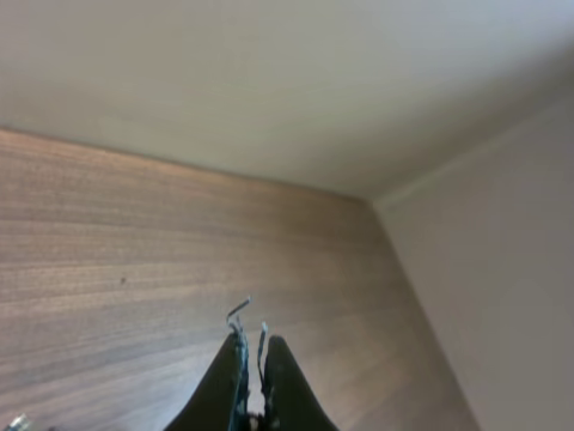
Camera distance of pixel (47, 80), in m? Roughly 0.32 m from the viewpoint.
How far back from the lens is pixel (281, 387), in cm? 7 cm, roughly.
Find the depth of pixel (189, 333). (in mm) Estimated at 396 mm.
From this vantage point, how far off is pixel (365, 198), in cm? Estimated at 95 cm.
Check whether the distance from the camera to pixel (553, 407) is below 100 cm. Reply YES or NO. YES
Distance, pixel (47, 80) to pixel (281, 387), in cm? Looks like 36 cm.
